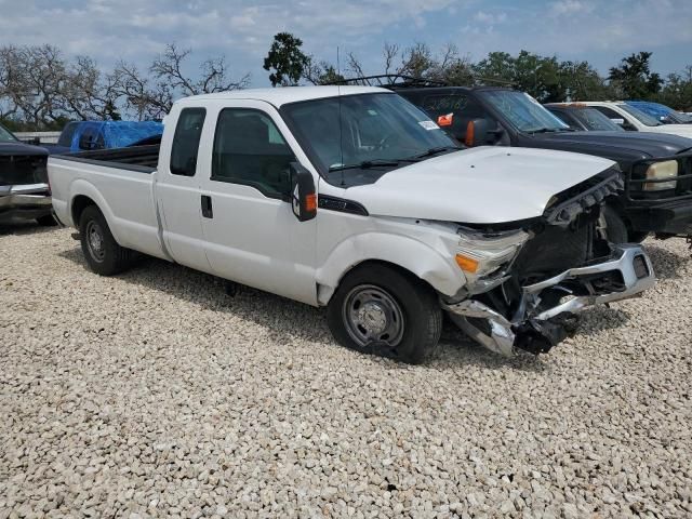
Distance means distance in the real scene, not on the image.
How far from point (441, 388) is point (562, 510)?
119cm

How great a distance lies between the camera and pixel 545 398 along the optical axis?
372 cm

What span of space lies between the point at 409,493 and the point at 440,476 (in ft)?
0.70

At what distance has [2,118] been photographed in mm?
34531

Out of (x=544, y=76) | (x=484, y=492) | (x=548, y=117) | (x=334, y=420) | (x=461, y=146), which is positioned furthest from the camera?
(x=544, y=76)

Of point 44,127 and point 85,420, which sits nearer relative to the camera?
point 85,420

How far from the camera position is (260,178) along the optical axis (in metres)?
4.58

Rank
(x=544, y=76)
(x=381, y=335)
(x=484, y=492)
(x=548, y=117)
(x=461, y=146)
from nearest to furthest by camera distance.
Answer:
(x=484, y=492) < (x=381, y=335) < (x=461, y=146) < (x=548, y=117) < (x=544, y=76)

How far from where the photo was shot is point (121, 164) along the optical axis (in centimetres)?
603

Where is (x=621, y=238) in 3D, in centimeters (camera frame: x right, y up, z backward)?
(258, 20, -553)

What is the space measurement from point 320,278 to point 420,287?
0.78 metres

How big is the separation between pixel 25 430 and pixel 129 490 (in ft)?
3.28

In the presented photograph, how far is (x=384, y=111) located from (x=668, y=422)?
3070mm

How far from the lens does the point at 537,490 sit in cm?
290

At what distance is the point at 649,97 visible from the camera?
42.1m

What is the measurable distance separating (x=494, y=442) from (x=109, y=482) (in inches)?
81.3

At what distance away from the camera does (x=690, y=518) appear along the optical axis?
271 centimetres

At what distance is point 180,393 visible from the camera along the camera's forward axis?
3.93 m

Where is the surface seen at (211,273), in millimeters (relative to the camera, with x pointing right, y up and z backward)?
(-1207, -121, -5293)

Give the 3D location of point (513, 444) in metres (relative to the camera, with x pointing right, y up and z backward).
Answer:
(0.92, -1.02, -3.25)

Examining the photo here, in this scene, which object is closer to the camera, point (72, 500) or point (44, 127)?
point (72, 500)

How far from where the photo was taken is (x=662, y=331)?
4.71 metres
